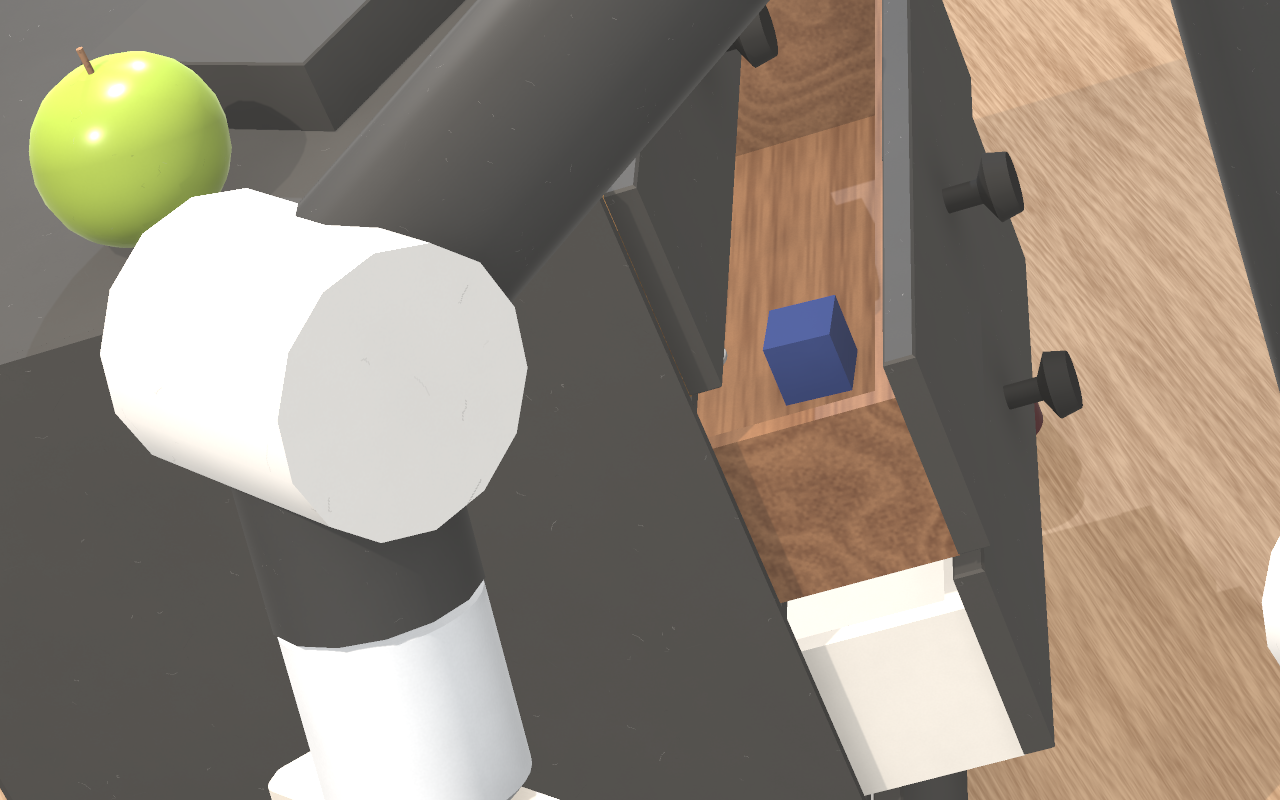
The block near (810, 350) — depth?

About 150 cm.

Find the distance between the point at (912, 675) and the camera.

About 143 cm.

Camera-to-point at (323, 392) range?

About 98 cm.

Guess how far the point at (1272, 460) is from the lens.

About 171 cm.

